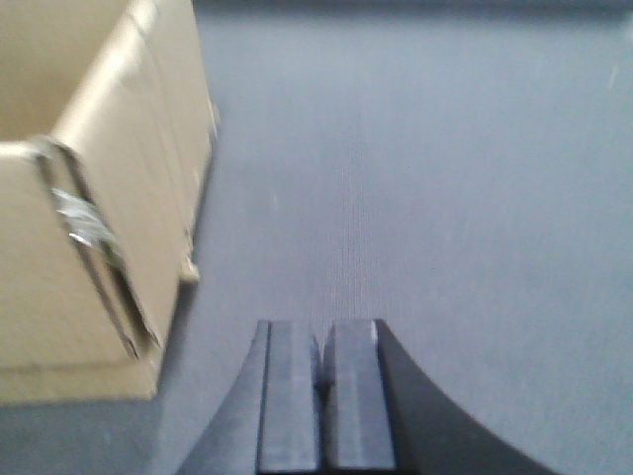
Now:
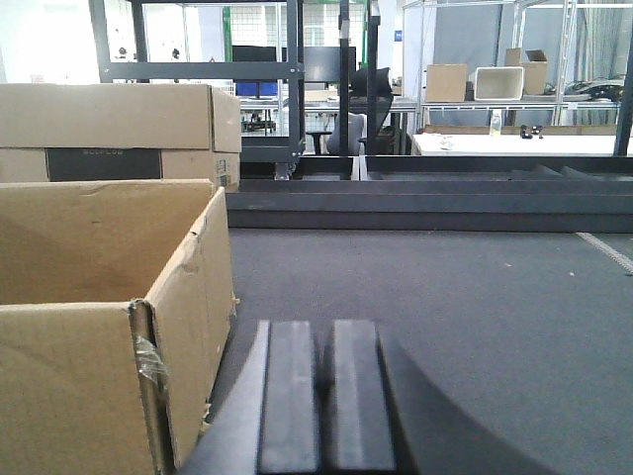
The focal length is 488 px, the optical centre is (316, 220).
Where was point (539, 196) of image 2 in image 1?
out of view
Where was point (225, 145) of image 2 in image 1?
out of view
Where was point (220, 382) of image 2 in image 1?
[201, 210]
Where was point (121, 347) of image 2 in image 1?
[35, 209]
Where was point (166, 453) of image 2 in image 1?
[134, 318]
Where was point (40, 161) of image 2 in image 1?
out of view
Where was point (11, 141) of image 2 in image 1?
out of view
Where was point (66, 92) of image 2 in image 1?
out of view
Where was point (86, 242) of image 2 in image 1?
[8, 38]
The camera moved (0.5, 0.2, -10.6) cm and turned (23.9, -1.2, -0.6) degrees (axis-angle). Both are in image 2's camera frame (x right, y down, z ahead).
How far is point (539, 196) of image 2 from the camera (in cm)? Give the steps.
In image 1: out of view, so can't triangulate
Estimated depth ≈ 98.3 cm
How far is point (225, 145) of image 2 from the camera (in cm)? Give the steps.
In image 1: out of view, so can't triangulate
Estimated depth ≈ 112.0 cm
